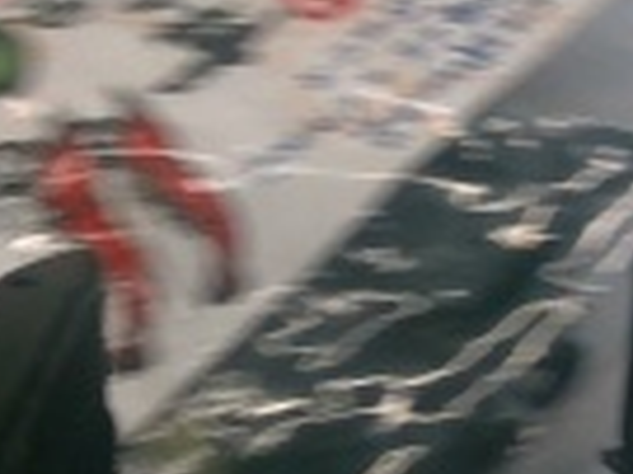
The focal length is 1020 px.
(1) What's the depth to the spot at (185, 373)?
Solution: 0.134 m
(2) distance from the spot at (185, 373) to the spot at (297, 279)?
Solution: 0.021 m
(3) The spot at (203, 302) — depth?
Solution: 0.140 m
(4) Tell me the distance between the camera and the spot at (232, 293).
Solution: 0.141 m
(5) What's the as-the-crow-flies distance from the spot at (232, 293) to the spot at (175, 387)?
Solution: 0.016 m
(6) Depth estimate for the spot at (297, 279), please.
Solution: 0.142 m
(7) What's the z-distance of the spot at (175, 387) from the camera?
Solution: 0.133 m
